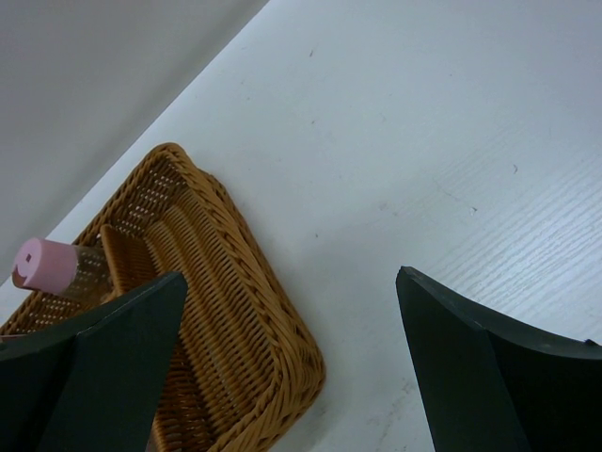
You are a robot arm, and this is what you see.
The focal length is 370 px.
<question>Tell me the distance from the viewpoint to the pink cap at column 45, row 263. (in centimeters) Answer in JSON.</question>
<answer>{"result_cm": 32.2}</answer>
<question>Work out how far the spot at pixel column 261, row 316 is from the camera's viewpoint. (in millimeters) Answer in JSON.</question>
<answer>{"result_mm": 240}</answer>
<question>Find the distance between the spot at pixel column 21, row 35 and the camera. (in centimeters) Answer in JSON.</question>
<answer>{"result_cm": 41.6}</answer>
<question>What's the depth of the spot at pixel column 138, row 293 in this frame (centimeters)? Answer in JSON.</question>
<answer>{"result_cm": 11.5}</answer>
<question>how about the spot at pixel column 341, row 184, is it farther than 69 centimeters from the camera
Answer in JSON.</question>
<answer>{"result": false}</answer>
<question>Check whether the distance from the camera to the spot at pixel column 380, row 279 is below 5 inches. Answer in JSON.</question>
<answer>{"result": false}</answer>
